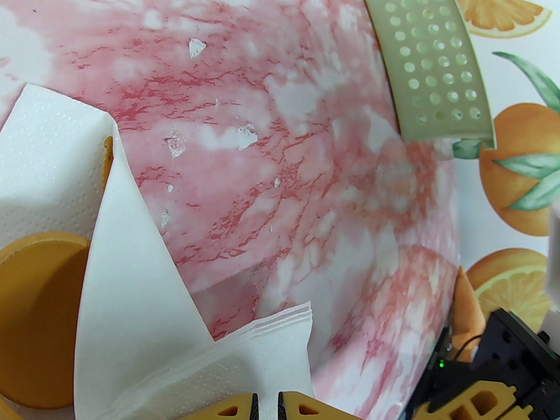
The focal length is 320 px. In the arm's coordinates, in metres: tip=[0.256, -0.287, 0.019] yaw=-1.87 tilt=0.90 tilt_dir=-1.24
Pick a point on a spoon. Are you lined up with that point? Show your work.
Spoon: pixel (27, 315)
Spot straight below the gripper: (243, 391)
Error right in the picture ≈ -0.060 m
Error up in the picture ≈ 0.030 m
Picture right, in the arm's axes = (cos(yaw), sin(yaw)) = (cos(-1.87), sin(-1.87)) = (-0.295, -0.956)
Picture up, in the arm's axes = (-sin(yaw), cos(yaw)) = (0.956, -0.295)
Move = error right × picture right + error up × picture up = -0.060 × (-0.295, -0.956) + 0.030 × (0.956, -0.295) = (0.046, 0.049) m
Goal = tip + move = (0.256, -0.287) + (0.046, 0.049) = (0.302, -0.238) m
Length of the move = √(0.046² + 0.049²) = 0.067 m
Lined up (within 0.02 m)? 0.067 ≥ 0.02, so no
